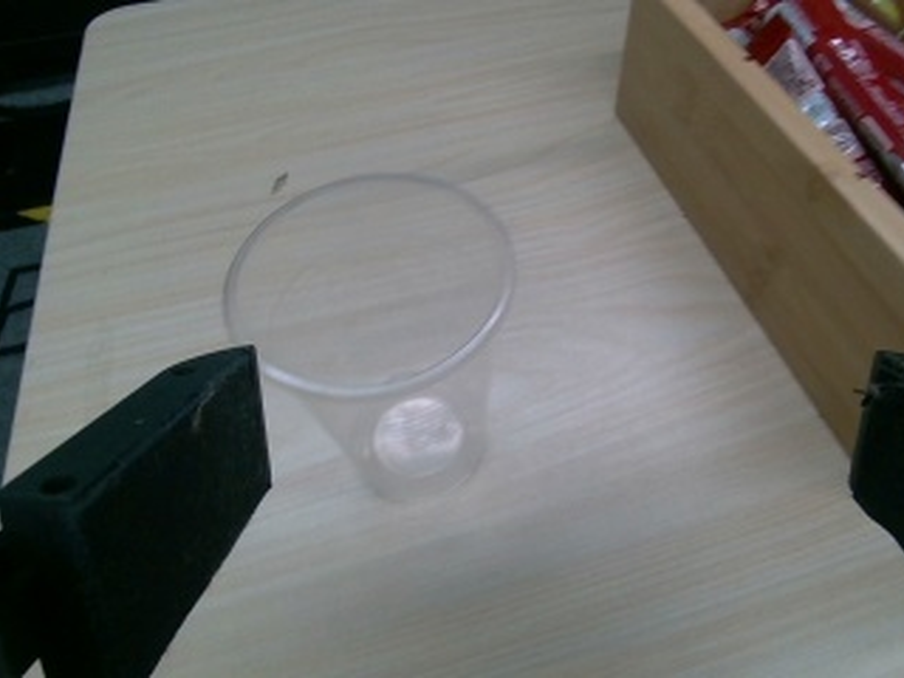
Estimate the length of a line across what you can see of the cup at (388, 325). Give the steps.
True size ≈ 6.7 cm
Endpoints: (305, 402), (500, 222)
Size in pixels = √((500 − 305)² + (402 − 222)²) = 265 px
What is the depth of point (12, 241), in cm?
116.4
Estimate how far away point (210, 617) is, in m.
0.192
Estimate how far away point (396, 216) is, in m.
0.174
